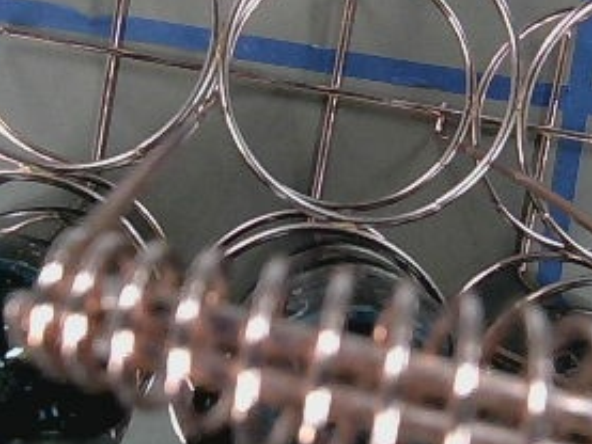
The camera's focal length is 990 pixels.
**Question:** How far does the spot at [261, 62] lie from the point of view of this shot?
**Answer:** Somewhere near 39.2 centimetres.

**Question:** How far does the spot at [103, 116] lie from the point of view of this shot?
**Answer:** Somewhere near 38.8 centimetres.

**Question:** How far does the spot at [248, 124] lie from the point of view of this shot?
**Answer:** Somewhere near 39.4 centimetres.

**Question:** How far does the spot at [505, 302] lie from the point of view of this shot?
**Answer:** Somewhere near 39.4 centimetres.

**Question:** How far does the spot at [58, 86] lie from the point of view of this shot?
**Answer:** Somewhere near 38.8 centimetres.

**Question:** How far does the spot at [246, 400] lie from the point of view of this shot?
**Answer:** Somewhere near 8.7 centimetres.

